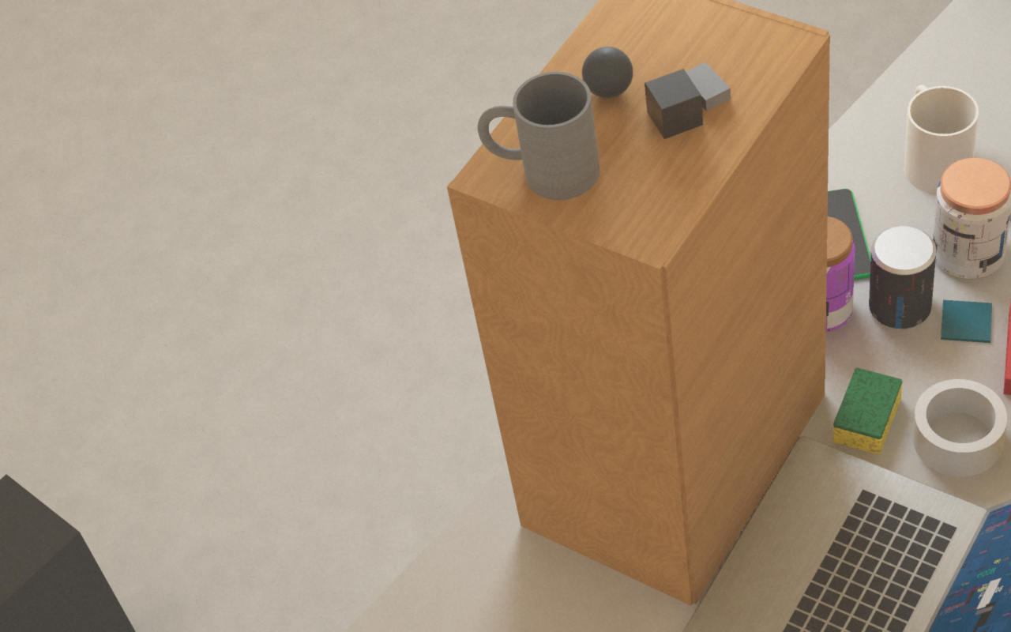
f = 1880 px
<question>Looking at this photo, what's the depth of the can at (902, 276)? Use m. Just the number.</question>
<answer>2.16</answer>
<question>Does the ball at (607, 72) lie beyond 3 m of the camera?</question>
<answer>no</answer>
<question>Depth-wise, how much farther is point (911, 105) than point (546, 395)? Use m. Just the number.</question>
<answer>0.45</answer>
